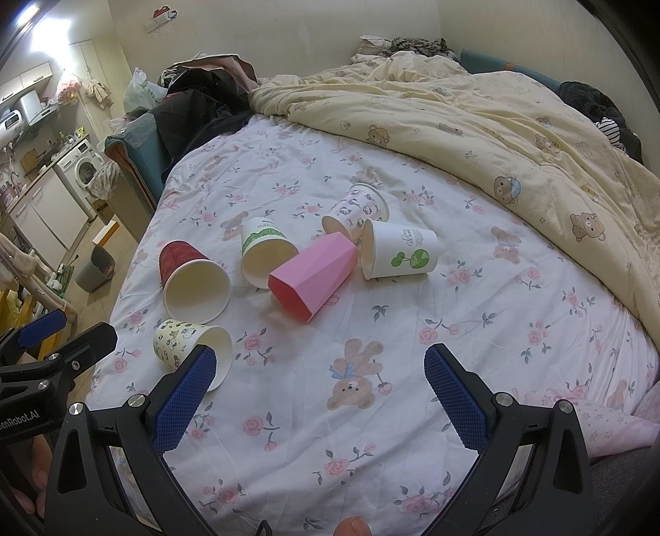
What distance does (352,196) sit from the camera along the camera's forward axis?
0.318 metres

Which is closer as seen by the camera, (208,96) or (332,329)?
(332,329)

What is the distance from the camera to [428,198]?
36.3cm

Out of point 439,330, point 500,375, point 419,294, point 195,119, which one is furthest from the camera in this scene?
point 195,119

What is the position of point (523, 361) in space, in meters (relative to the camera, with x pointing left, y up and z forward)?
(-0.211, -0.090, 0.188)

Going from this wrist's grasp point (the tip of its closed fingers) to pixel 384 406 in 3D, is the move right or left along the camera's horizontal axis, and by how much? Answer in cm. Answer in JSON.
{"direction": "right", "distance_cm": 5.7}

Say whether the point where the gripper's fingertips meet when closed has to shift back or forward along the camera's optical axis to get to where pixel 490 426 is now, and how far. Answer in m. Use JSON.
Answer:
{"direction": "back", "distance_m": 0.075}

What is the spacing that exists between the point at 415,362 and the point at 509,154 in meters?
0.395

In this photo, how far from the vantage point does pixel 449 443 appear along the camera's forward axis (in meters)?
0.165

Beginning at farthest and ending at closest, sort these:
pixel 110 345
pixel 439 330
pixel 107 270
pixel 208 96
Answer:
pixel 107 270
pixel 208 96
pixel 439 330
pixel 110 345

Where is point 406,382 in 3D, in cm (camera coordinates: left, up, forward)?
(-8.2, -10.2, 21.4)

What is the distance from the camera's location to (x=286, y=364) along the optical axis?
0.833ft

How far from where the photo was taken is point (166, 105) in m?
0.564

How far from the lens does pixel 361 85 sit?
2.054ft

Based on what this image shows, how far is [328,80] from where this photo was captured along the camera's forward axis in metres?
0.872

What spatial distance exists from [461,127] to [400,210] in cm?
26.4

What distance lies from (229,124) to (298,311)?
33.82 inches

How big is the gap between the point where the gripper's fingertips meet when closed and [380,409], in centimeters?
12.5

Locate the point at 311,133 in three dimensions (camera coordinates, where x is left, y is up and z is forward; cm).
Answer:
(2.2, 37.4, 60.0)

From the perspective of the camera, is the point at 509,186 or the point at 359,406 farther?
the point at 509,186

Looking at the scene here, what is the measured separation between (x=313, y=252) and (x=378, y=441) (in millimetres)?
201

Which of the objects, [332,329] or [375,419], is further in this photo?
[332,329]

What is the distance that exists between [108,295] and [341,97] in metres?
1.476

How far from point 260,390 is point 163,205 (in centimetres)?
45.1

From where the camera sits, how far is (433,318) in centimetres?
25.5

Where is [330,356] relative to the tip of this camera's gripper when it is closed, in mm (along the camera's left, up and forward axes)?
(-10, -48, 122)

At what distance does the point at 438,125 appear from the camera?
1.321ft
